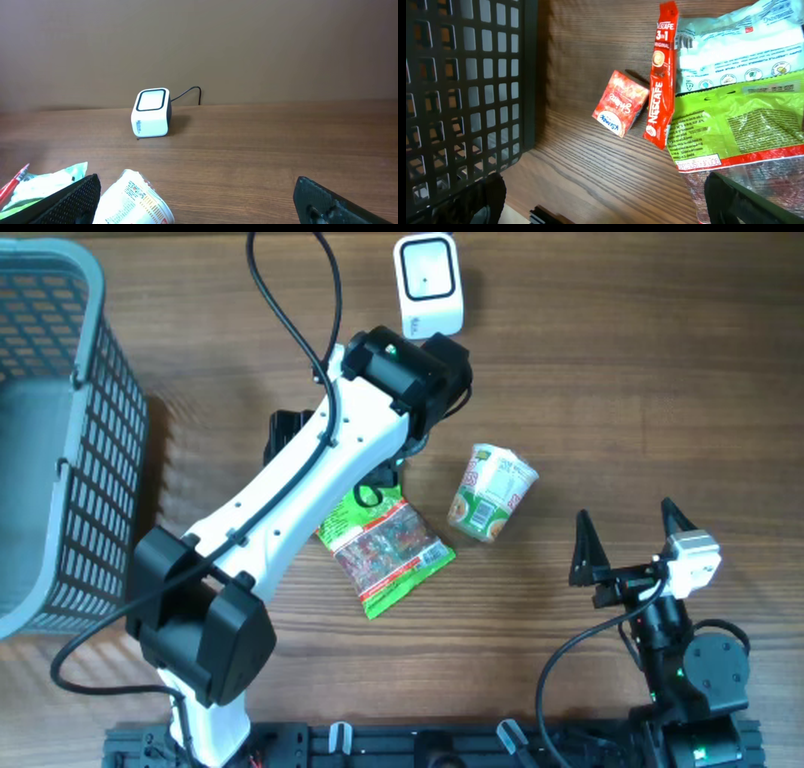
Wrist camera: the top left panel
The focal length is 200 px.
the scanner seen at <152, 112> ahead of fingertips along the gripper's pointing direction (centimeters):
37
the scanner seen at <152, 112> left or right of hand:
left
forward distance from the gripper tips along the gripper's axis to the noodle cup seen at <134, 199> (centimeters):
10
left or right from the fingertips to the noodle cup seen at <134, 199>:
left
